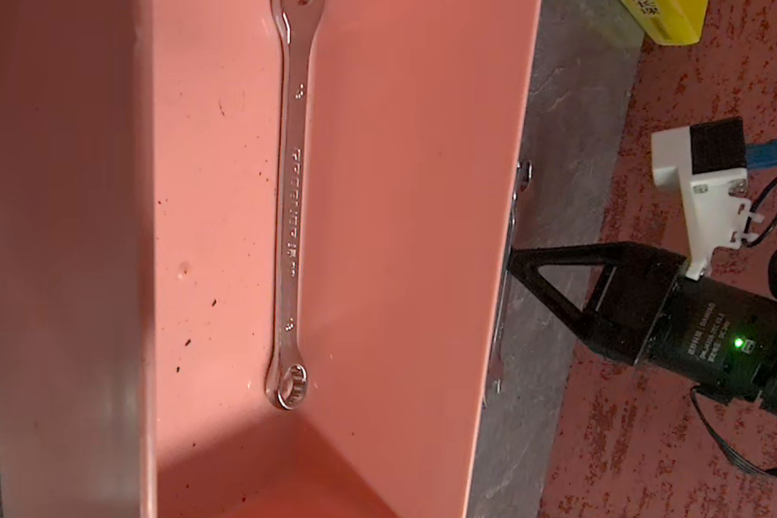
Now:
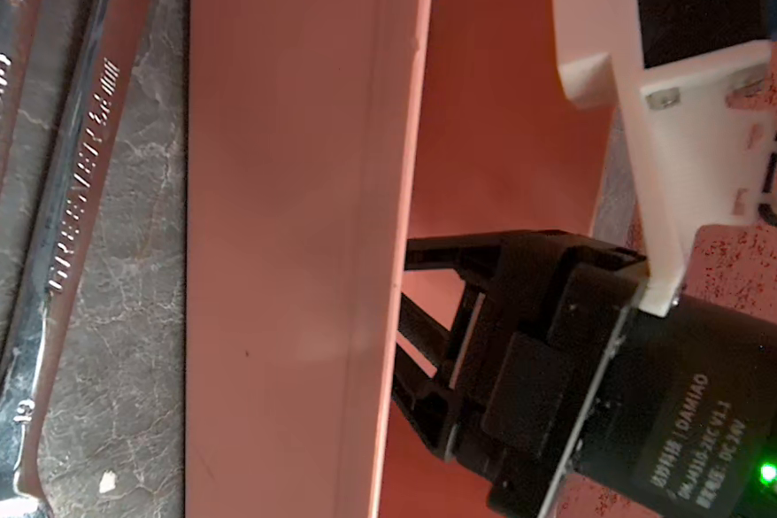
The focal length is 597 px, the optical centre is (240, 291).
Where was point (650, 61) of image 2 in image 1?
moved
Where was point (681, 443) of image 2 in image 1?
moved
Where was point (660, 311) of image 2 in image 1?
moved
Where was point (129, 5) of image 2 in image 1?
out of view
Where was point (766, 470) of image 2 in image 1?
moved
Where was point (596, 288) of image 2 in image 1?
moved
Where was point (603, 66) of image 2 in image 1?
moved
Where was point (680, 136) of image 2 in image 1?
moved
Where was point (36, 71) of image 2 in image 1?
out of view
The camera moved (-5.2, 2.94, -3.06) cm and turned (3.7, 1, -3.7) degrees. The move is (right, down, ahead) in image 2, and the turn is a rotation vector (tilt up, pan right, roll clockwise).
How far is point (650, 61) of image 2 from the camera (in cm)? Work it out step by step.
In image 1: it moved, so can't triangulate
Estimated depth ≈ 16.4 cm
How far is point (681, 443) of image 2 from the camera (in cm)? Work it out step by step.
In image 1: it moved, so can't triangulate
Estimated depth ≈ 15.7 cm
